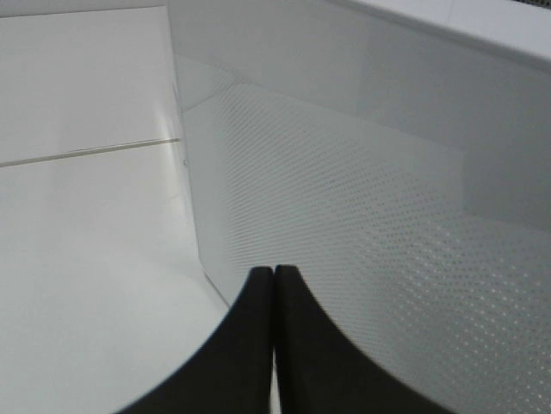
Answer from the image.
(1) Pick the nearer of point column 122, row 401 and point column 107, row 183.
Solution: Point column 122, row 401 sits closer.
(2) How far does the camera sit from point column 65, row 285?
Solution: Depth: 35.0 cm.
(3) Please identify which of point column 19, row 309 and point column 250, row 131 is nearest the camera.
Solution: Should be point column 250, row 131.
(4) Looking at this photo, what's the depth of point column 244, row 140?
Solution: The camera is 19.4 cm from point column 244, row 140.
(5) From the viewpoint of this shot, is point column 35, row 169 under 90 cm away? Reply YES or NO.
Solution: YES
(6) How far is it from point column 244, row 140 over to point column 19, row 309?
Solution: My estimate is 26.3 cm.
